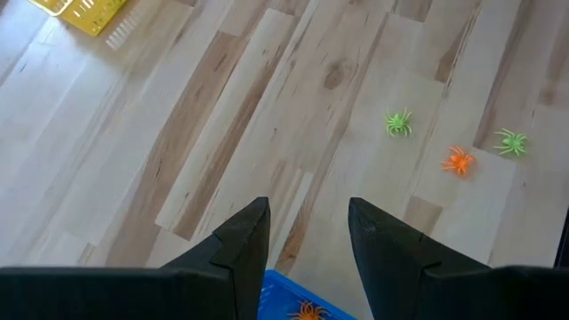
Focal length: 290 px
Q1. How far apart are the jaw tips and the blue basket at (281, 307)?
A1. 0.193 metres

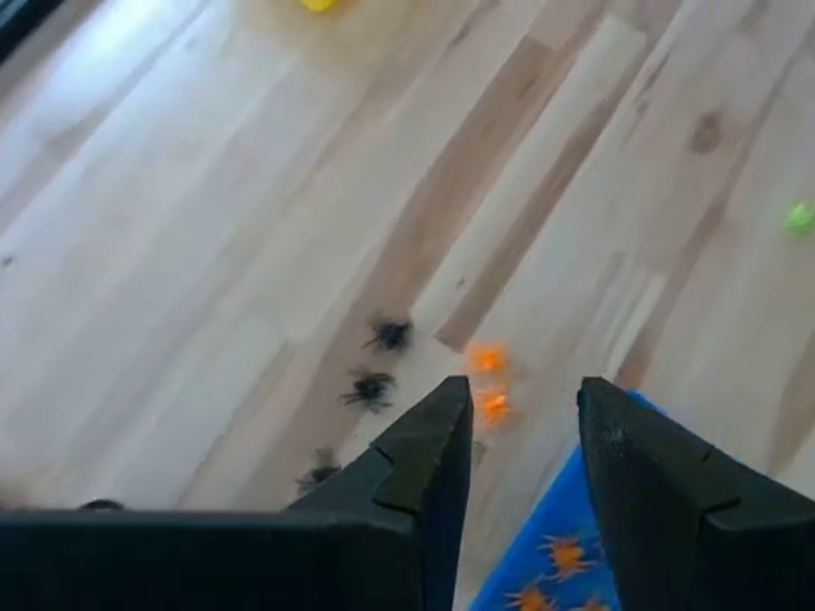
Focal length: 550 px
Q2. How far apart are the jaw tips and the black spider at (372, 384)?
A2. 0.246 metres

